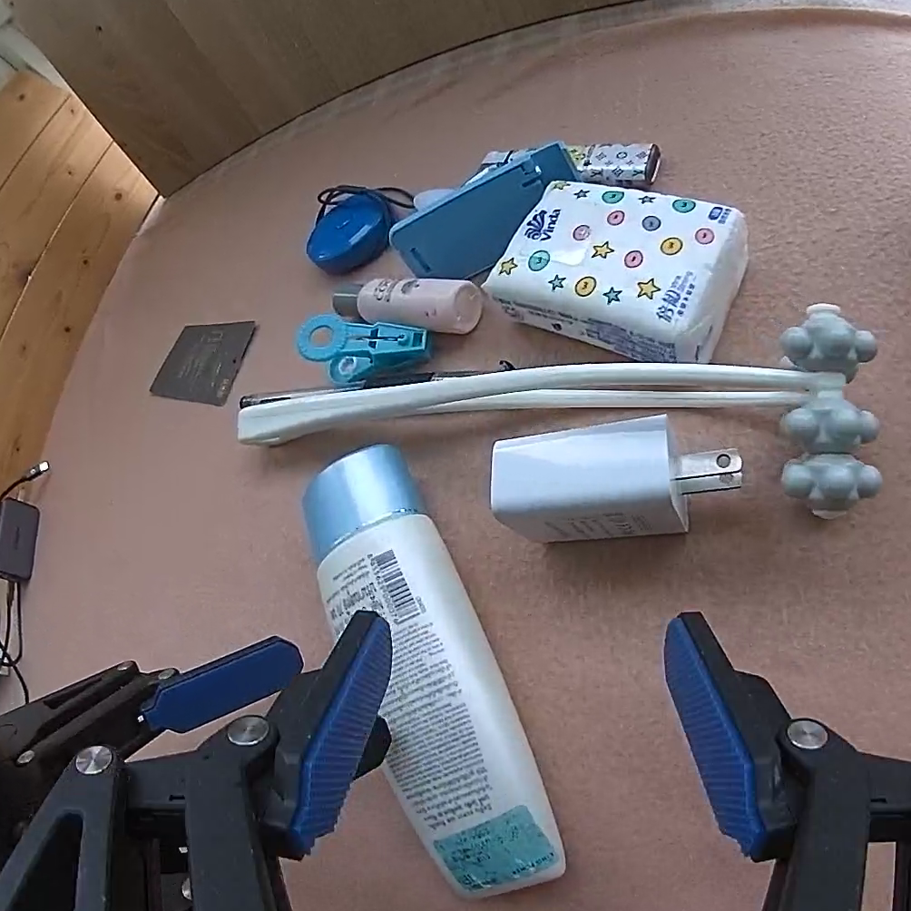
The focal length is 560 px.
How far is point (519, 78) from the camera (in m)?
0.261
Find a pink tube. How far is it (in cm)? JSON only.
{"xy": [424, 302], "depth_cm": 19.8}
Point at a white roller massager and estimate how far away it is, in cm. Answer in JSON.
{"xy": [524, 393], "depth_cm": 16.8}
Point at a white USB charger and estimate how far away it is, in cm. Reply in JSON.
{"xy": [587, 479], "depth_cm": 13.3}
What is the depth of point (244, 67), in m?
0.324
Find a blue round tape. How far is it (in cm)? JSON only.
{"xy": [347, 234], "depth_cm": 24.3}
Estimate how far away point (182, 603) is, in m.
0.230
